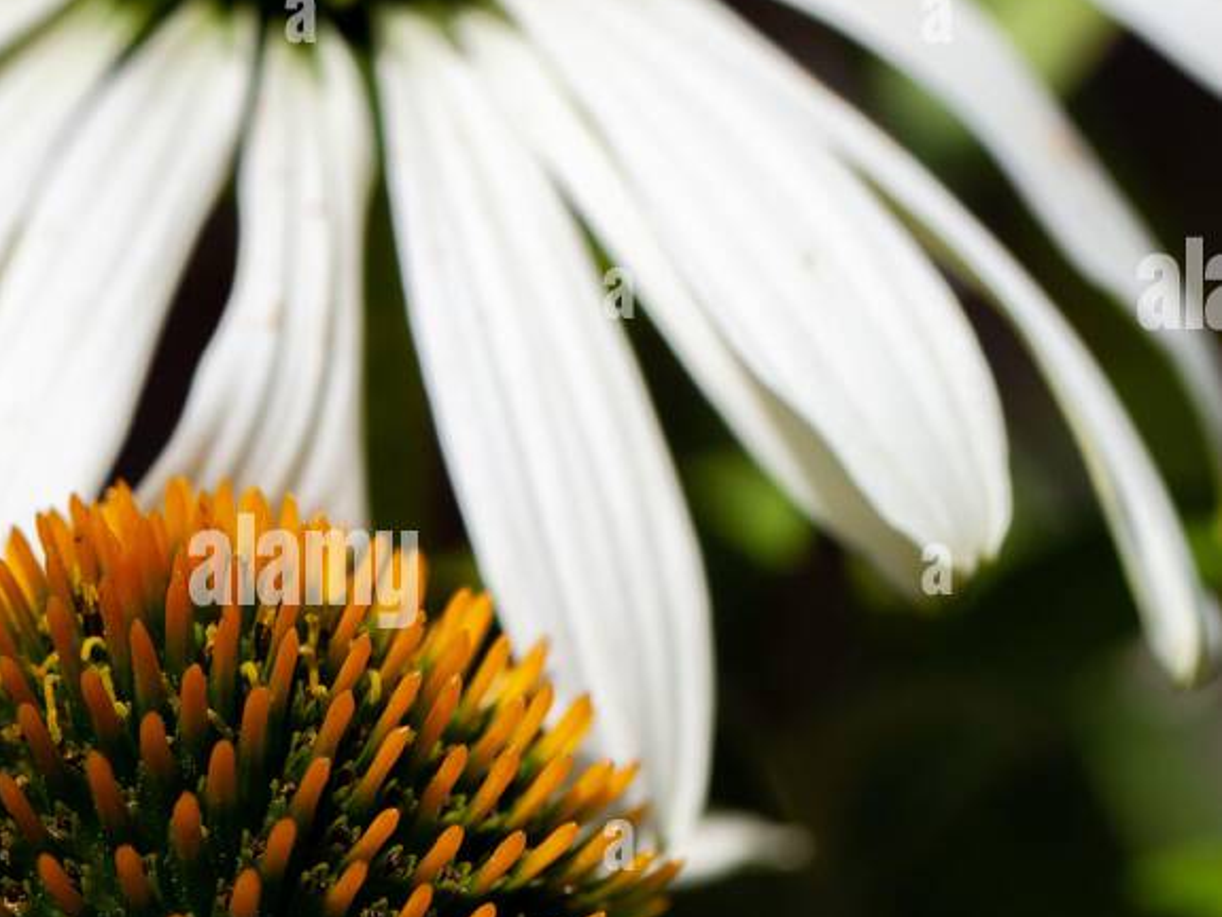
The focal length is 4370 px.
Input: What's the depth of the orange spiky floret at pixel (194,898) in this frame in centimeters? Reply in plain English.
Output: Measured from the camera, the orange spiky floret at pixel (194,898) is 15.5 cm away.
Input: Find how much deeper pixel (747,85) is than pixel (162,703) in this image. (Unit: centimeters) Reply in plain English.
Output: From the viewpoint, pixel (747,85) is farther than pixel (162,703) by approximately 2.5 cm.
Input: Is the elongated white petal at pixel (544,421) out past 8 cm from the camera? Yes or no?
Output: Yes.
